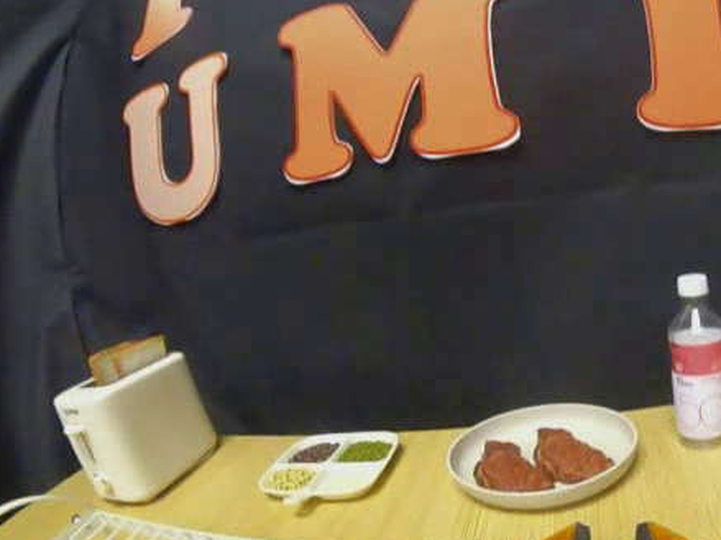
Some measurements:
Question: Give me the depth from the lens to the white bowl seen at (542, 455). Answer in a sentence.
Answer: It's roughly 47.3 cm from the lens.

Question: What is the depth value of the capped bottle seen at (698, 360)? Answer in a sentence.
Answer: The depth is 39.9 cm.

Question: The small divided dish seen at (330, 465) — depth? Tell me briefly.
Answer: Approximately 58.2 cm.

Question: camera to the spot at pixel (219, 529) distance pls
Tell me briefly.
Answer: Depth: 51.0 cm.

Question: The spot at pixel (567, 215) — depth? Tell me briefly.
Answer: Somewhere near 62.0 cm.

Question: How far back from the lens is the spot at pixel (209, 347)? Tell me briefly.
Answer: About 91.1 cm from the camera.

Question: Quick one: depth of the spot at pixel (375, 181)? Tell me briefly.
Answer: 72.8 cm or so.

